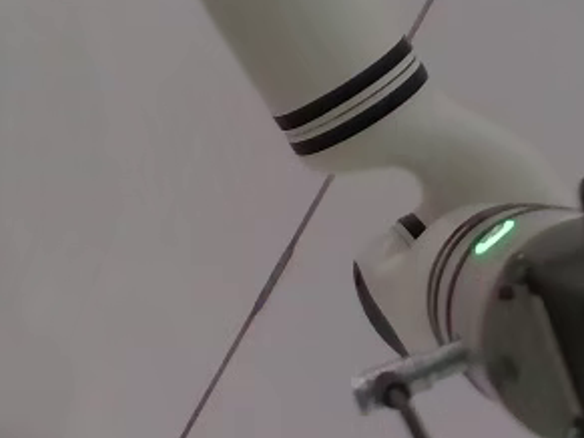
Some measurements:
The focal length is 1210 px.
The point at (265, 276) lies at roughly 28.9 inches from the camera.
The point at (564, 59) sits 29.4 inches from the camera.
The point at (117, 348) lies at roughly 28.7 inches from the camera.
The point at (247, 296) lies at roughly 29.0 inches from the camera.
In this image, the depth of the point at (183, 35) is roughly 27.7 inches.
